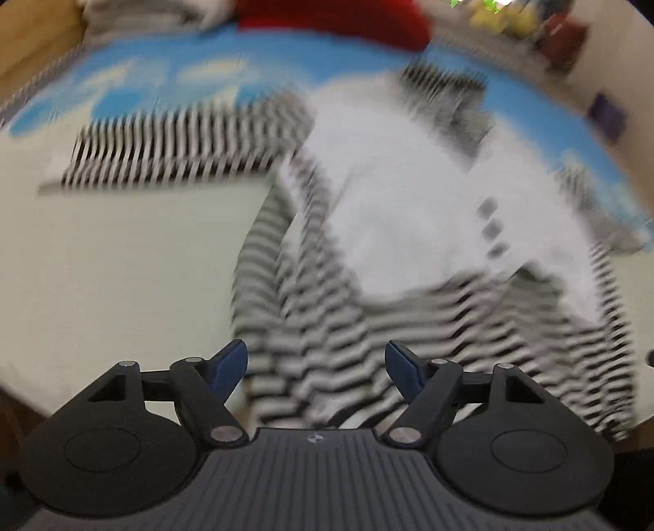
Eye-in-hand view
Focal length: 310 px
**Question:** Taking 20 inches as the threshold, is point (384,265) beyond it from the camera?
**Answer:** No.

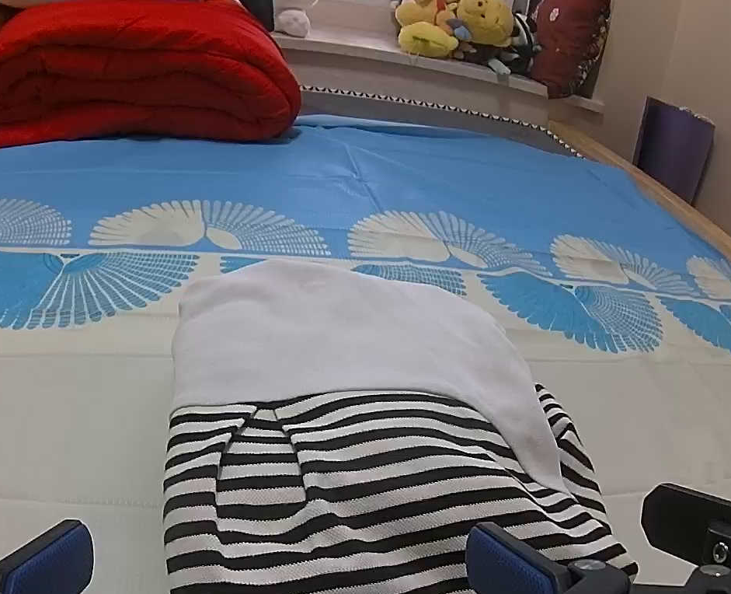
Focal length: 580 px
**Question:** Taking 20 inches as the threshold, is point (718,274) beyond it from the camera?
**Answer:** Yes.

